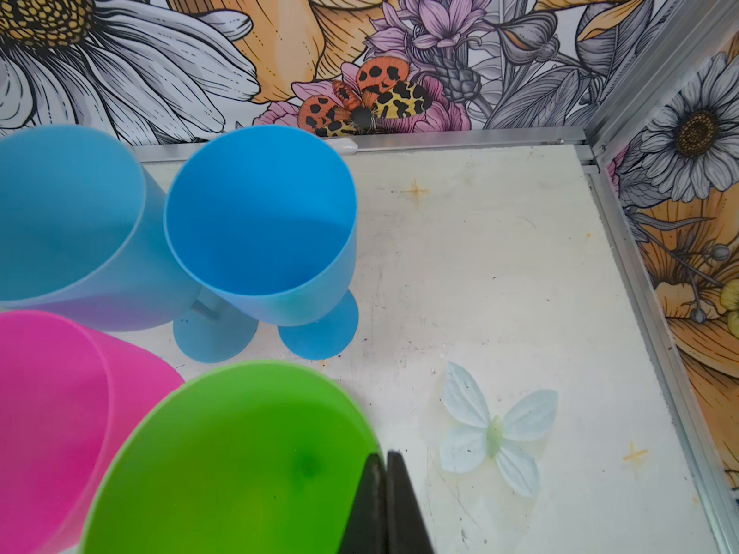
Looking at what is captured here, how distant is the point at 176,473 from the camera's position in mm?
104

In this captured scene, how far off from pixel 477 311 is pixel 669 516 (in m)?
0.218

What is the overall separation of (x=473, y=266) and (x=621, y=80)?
0.276 meters

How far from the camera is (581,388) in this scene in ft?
0.887

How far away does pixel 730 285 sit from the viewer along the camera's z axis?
280mm

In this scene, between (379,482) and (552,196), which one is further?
(552,196)

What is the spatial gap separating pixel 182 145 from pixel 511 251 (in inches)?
15.43

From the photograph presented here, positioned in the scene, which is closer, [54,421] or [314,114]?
[54,421]

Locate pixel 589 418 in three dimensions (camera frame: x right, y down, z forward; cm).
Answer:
(19.7, 11.9, 26.1)

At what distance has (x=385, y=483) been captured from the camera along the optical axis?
77 millimetres

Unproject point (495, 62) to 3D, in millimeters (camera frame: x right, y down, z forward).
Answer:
(132, -207, 326)

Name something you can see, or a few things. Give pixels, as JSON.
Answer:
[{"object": "upright green wine glass", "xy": [237, 455]}]

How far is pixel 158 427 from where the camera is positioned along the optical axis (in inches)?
3.81

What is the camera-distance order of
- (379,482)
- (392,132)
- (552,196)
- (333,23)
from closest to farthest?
(379,482)
(333,23)
(552,196)
(392,132)

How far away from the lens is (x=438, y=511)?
23.6 cm

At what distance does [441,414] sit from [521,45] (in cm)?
34.4

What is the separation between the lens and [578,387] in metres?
0.271

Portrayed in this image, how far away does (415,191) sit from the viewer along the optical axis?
1.127ft
